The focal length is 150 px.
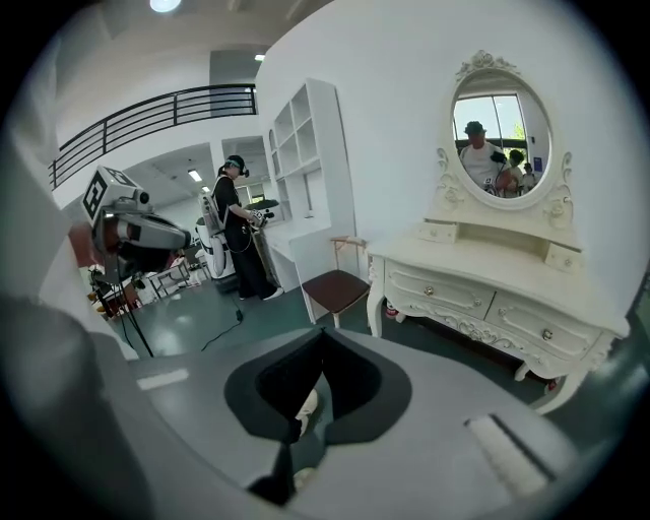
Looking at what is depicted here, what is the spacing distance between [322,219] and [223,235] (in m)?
0.94

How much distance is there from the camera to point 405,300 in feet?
1.74

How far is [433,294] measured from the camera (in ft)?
1.44

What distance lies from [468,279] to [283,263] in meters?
1.45

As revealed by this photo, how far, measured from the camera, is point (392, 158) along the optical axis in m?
0.79

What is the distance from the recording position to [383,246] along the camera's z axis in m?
0.62

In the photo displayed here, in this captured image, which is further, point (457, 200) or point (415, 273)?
point (457, 200)

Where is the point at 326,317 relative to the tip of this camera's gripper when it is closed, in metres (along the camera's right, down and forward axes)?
(0.005, 0.454, 1.124)

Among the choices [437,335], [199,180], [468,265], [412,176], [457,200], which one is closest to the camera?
[468,265]

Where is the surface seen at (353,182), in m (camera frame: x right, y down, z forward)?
(0.208, -0.573, 1.100)

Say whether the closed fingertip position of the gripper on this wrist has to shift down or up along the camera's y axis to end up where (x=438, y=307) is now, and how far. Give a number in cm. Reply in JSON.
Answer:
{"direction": "down", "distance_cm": 11.8}

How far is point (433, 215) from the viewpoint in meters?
0.63

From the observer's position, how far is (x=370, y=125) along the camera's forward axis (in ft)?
2.61

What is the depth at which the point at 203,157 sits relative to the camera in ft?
7.89

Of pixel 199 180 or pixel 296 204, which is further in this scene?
pixel 199 180

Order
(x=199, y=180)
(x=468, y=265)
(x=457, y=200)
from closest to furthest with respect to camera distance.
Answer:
1. (x=468, y=265)
2. (x=457, y=200)
3. (x=199, y=180)

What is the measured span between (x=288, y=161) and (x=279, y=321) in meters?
1.52

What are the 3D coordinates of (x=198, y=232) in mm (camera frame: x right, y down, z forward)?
(-1571, -304, 1547)

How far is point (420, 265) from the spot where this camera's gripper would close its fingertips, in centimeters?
44.9

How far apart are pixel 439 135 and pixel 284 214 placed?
1851mm

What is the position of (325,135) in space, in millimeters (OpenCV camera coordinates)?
(-9, -836, 895)

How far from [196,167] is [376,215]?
416.1 cm

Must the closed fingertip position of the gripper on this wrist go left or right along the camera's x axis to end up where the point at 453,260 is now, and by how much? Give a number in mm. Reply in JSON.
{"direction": "right", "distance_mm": 413}

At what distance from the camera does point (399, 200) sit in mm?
866

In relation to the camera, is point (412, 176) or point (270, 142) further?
point (270, 142)

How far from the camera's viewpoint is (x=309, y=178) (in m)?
1.50

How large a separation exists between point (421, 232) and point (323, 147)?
83.1cm
